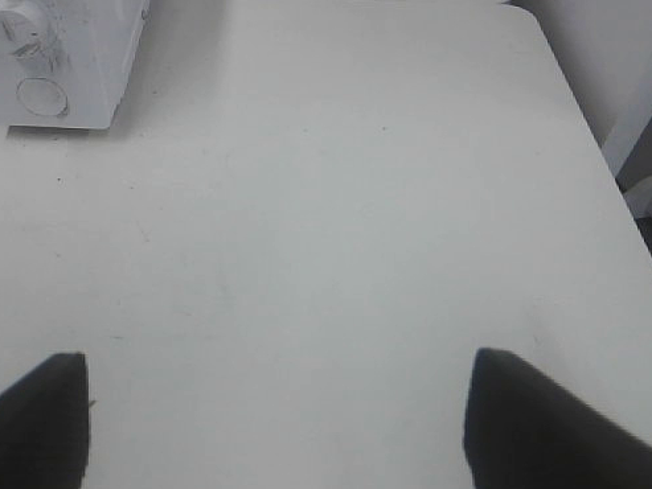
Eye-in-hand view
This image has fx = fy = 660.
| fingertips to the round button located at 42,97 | 435 mm |
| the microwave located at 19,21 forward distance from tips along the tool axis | 355 mm |
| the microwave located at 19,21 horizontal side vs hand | left |
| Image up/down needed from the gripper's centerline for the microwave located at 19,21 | up |
